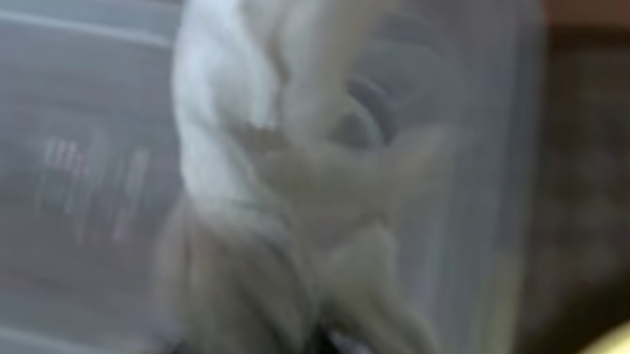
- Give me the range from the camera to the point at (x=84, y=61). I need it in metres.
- 0.225 m
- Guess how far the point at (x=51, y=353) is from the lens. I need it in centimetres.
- 21.9 cm
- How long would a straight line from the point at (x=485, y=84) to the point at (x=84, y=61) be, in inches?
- 5.7 in
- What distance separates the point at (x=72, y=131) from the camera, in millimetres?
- 224 mm
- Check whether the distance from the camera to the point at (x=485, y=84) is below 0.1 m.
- no
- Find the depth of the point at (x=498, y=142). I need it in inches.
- 8.9 in
